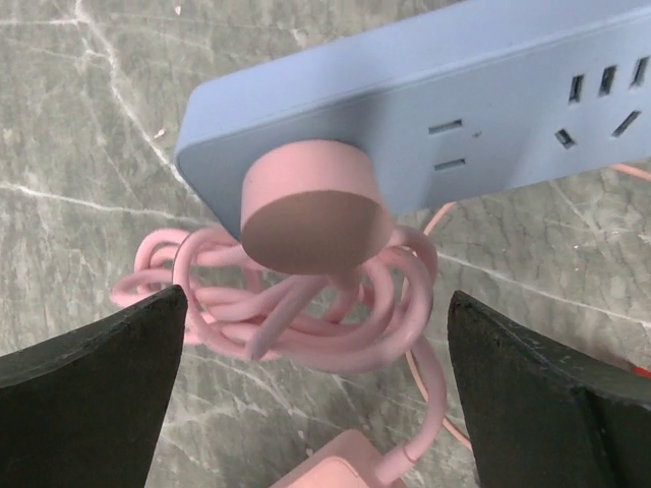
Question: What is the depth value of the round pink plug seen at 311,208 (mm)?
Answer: 96

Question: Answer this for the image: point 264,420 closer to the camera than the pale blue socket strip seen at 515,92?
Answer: no

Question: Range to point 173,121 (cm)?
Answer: 27.1

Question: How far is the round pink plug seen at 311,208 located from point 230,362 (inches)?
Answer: 7.2

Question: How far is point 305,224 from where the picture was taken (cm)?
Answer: 10.0

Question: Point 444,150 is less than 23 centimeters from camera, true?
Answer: yes

